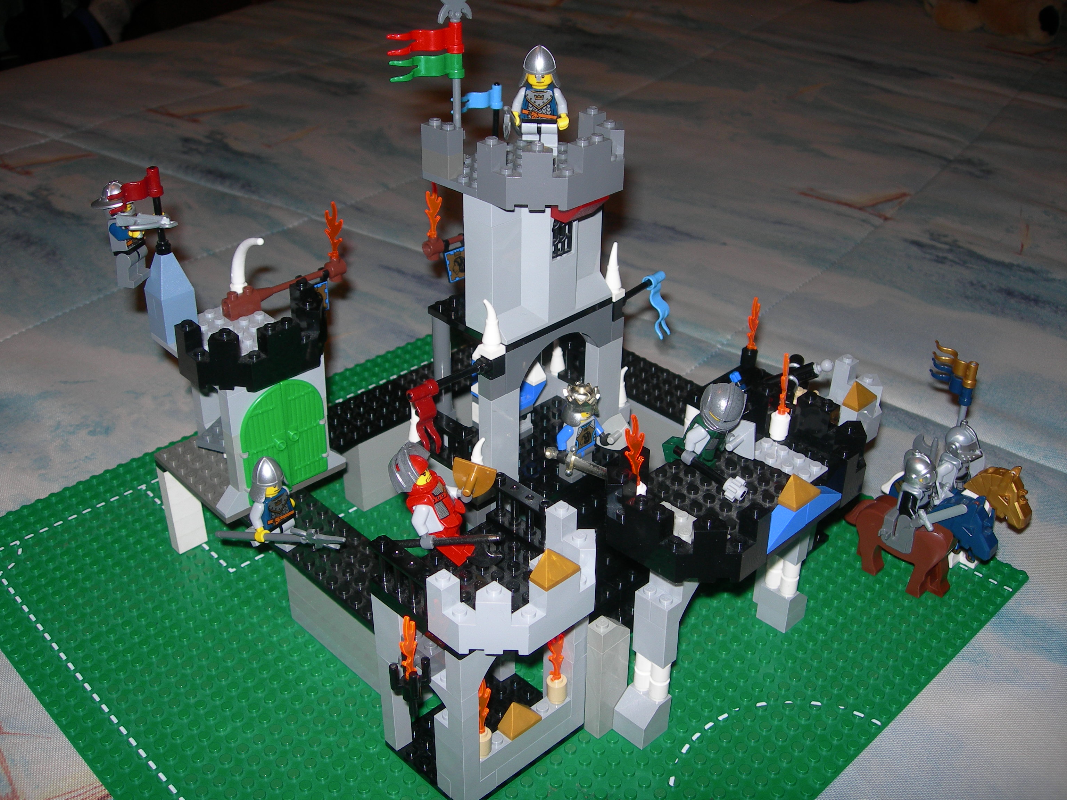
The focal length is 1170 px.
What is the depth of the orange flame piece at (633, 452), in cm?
43.6
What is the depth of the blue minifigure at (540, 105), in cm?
48.6
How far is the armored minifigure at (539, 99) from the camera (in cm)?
48.6
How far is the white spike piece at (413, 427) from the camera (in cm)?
54.1
